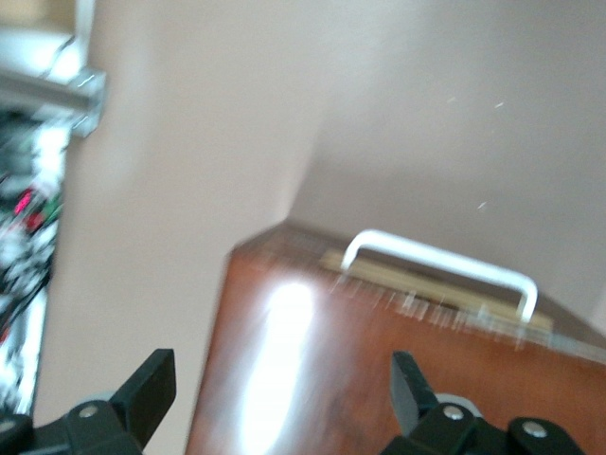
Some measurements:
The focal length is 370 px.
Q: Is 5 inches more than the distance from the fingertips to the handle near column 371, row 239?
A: No
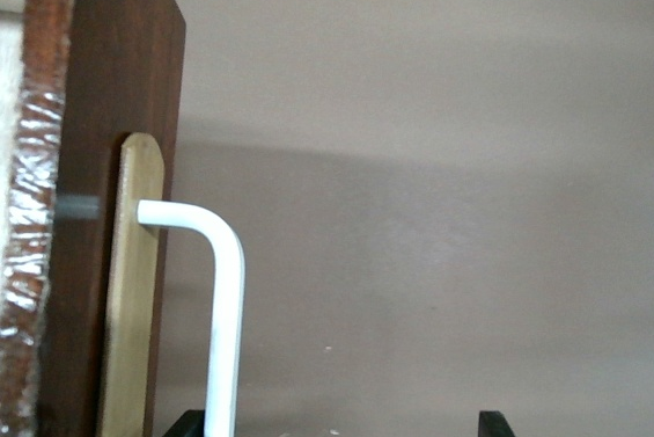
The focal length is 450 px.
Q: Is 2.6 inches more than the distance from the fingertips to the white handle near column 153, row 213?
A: No
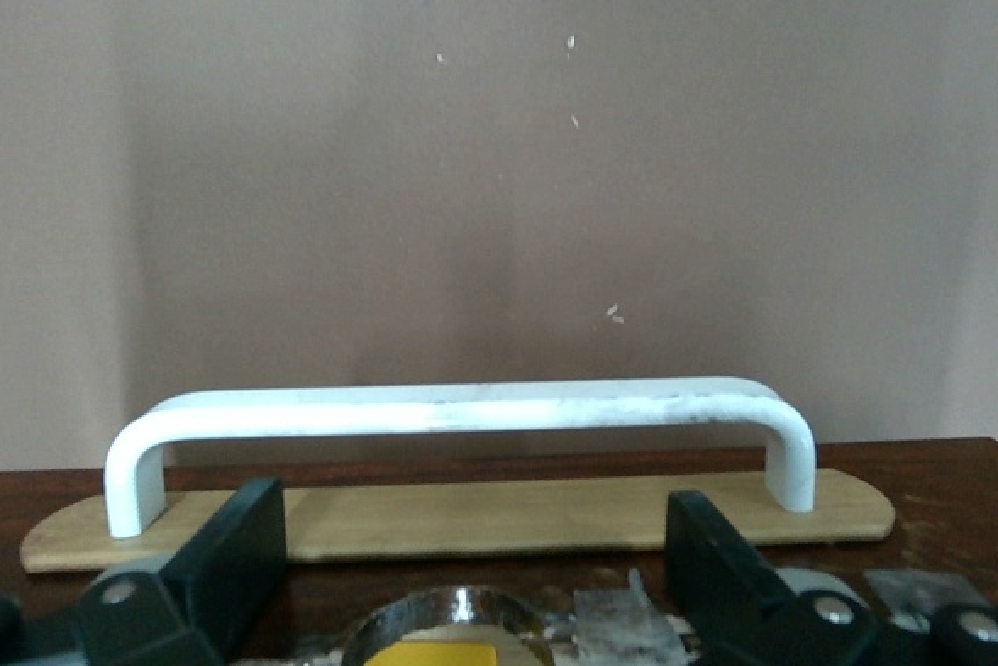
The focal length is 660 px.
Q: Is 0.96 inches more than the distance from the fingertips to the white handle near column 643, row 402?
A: No
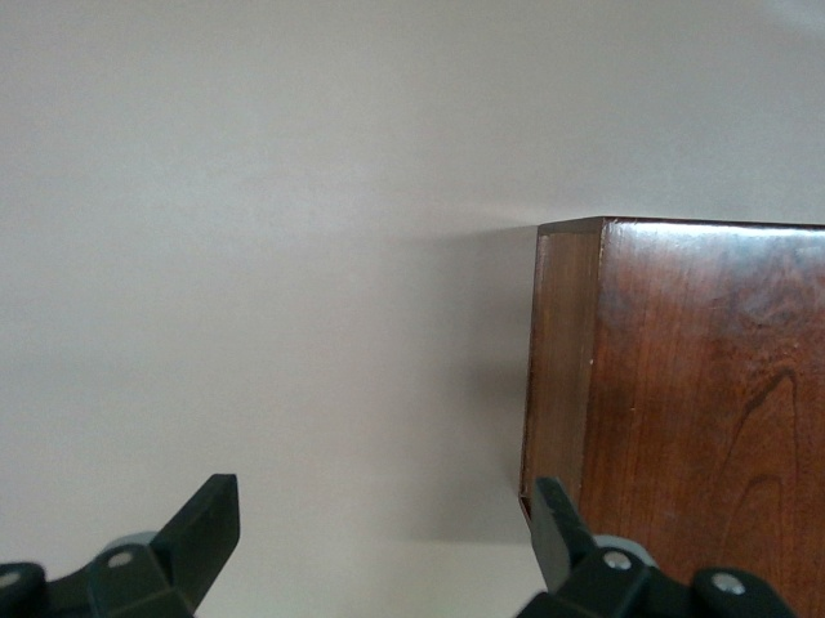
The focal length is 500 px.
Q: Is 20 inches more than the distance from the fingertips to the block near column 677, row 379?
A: Yes
